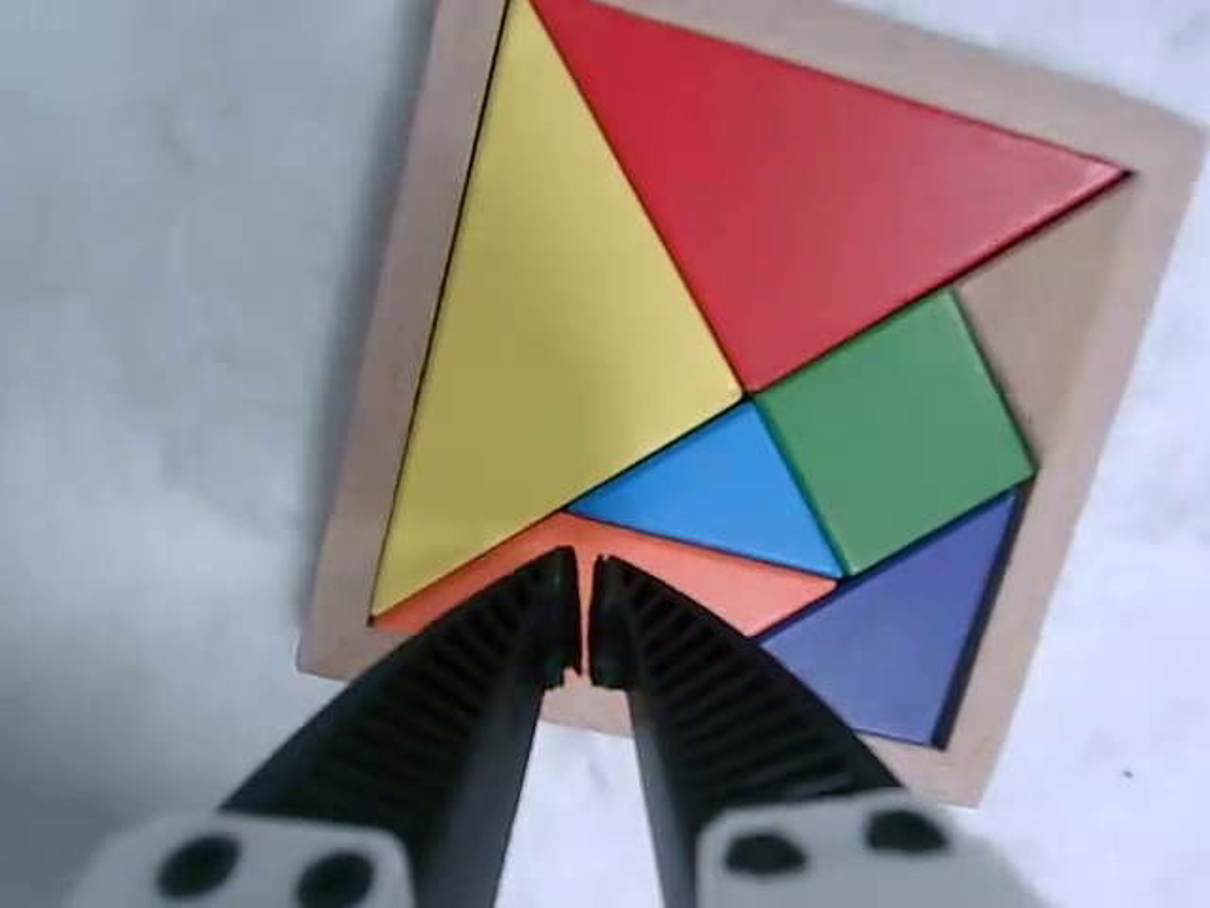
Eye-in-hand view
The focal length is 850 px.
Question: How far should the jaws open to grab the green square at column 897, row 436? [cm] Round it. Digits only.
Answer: 3

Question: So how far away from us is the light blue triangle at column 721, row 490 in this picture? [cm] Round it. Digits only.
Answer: 13

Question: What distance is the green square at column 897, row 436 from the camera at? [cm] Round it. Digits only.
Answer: 13

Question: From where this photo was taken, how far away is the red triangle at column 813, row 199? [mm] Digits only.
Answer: 129

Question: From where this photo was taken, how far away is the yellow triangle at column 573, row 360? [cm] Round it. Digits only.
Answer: 13

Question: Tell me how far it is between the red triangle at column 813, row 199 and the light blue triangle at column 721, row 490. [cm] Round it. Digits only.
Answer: 5

